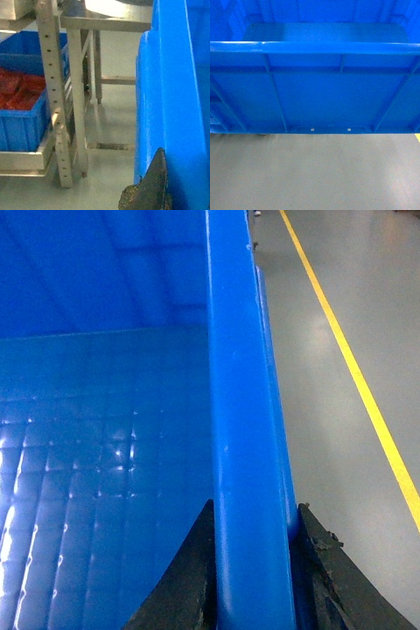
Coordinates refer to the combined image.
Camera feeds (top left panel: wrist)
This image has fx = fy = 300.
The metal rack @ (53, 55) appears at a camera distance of 38 inches.
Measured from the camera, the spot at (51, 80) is 40 inches away.
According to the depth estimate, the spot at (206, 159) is 4 inches from the camera.
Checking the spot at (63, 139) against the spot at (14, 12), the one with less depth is the spot at (14, 12).
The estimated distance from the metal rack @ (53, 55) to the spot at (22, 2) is 8 inches.
